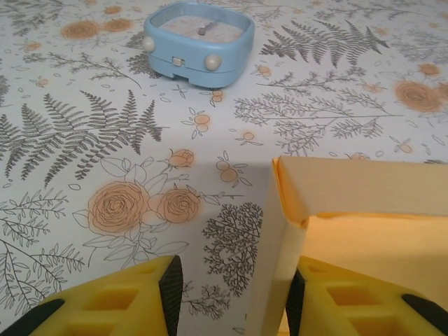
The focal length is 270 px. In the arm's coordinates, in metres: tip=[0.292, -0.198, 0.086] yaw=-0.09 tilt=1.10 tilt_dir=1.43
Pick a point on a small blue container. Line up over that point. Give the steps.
Small blue container: at (211, 64)
Going straight down, the gripper lands at: (220, 307)
Gap right in the image: about -0.010 m
Gap up in the image: about 0.170 m
Image right, in the arm's axes = (cos(yaw), sin(yaw)) = (cos(-0.09), sin(-0.09)) = (0.996, -0.090)
Image up, in the arm's axes = (-sin(yaw), cos(yaw)) = (0.090, 0.996)
Move = gap right * image right + gap up * image up = -0.010 * (0.996, -0.090) + 0.170 * (0.090, 0.996) = (0.005, 0.170) m
Target = tip + move = (0.292, -0.198) + (0.005, 0.170) = (0.297, -0.028) m
Length of the move = sqrt(0.005^2 + 0.170^2) = 0.170 m
Already lined up (within 0.02 m)? 0.170 >= 0.02, so no
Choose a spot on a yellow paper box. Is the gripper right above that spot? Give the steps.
Yellow paper box: at (344, 194)
Going straight down, the gripper lands at: (220, 307)
Gap right in the image: about 0.031 m
Gap up in the image: about 0.012 m
Image right, in the arm's axes = (cos(yaw), sin(yaw)) = (cos(-0.09), sin(-0.09)) = (0.996, -0.090)
Image up, in the arm's axes = (-sin(yaw), cos(yaw)) = (0.090, 0.996)
Move = gap right * image right + gap up * image up = 0.031 * (0.996, -0.090) + 0.012 * (0.090, 0.996) = (0.032, 0.009) m
Target = tip + move = (0.292, -0.198) + (0.032, 0.009) = (0.324, -0.189) m
Length of the move = sqrt(0.032^2 + 0.009^2) = 0.033 m
Lined up (within 0.02 m)? 0.033 >= 0.02, so no
